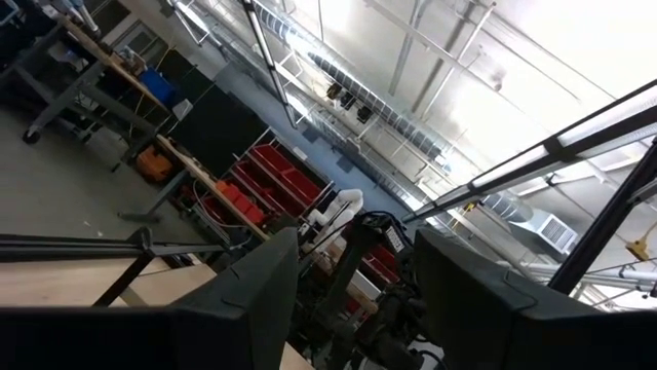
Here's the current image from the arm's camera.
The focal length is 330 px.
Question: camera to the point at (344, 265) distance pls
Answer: 0.80 m

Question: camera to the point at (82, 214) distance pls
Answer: 2.42 m

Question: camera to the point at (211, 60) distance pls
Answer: 4.68 m

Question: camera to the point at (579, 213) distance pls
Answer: 3.06 m

